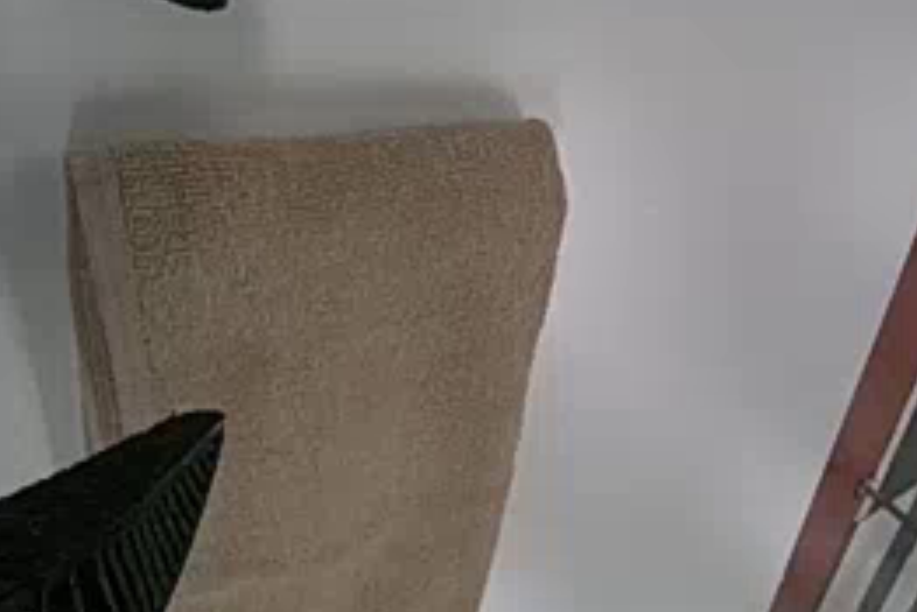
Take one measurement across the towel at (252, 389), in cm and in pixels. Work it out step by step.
Actual size ≈ 16.8 cm
Edge pixels: (87, 400), (531, 372)
Size in the image = √((531 − 87)² + (400 − 372)²) = 445 px
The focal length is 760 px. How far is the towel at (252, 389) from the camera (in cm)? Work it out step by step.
Depth = focal length × actual size ÷ size in the image = 760 × 16.8 ÷ 445 = 28.7 cm
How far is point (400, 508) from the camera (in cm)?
32.5
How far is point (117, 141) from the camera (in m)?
0.220
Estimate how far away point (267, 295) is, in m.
0.245
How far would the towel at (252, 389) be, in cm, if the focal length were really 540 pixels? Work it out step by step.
Depth = focal length × actual size ÷ size in the image = 540 × 16.8 ÷ 445 = 20.4 cm
